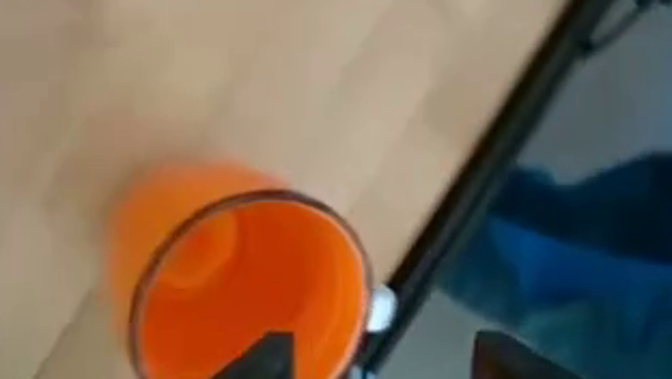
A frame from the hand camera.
Ranking point [328, 319] and point [520, 59] by depth, the farther comes out as point [520, 59].
Point [328, 319] and point [438, 240] are 15.0 cm apart.
Measured from the camera, the farther of point [136, 121] and point [438, 240] is point [438, 240].
Point [240, 52] lies at roughly 32.1 cm from the camera.
Point [296, 20] sits 33.0 cm from the camera.
Going straight from point [468, 95] to point [520, 59] covers 4.0 cm.
From where the picture was taken, point [468, 95] is about 39.4 cm away.
The distance from point [240, 52] to point [136, 121] is 5.6 cm.
